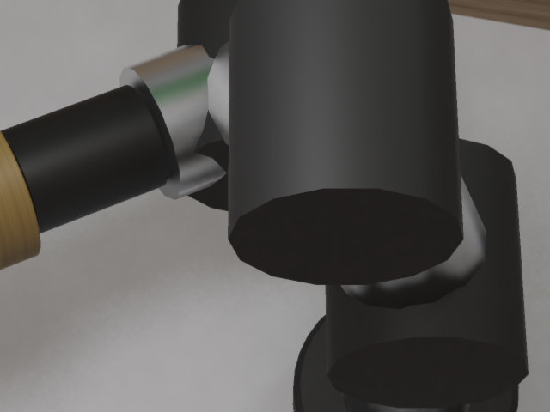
> Tell me the distance from the viewpoint to the spot at pixel x=344, y=406. (in cm) Number only.
113.1
> Determine the distance from the spot at pixel x=178, y=227 to the spot at pixel x=500, y=89. (in cm) Number only.
22.0
> How much distance separates the camera from the spot at pixel x=500, y=89? (in cm) Number only.
125.9
> I'd like to know which is nearer the camera: the spot at pixel x=178, y=227 or the spot at pixel x=29, y=240.
spot at pixel x=29, y=240
